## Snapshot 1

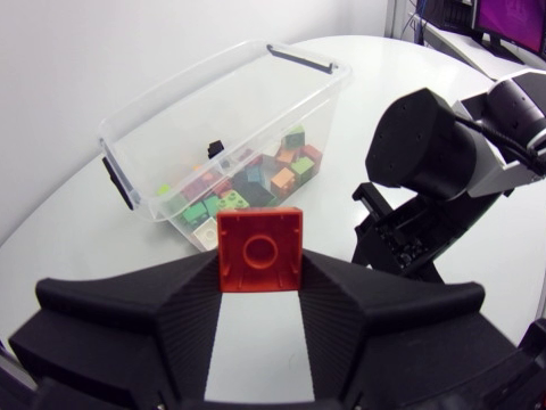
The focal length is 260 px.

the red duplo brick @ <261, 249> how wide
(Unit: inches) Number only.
1.2
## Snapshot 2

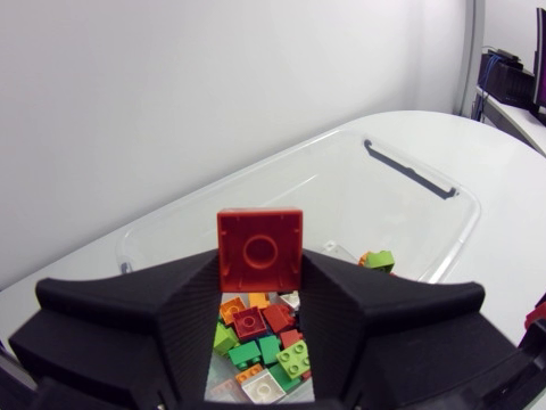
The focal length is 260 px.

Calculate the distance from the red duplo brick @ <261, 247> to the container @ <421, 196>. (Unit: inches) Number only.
8.5
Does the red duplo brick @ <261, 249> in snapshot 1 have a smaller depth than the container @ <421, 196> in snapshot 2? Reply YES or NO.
YES.
